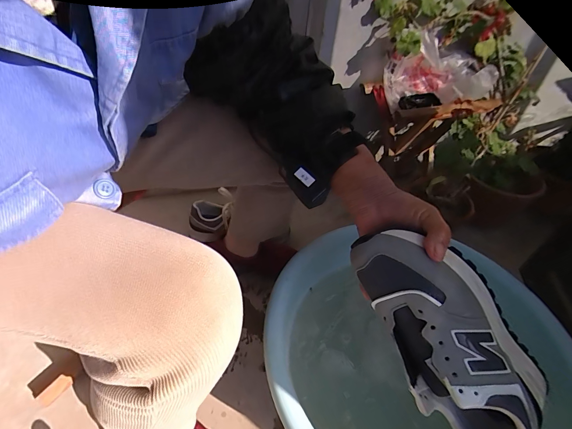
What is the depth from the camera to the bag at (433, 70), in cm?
81.3
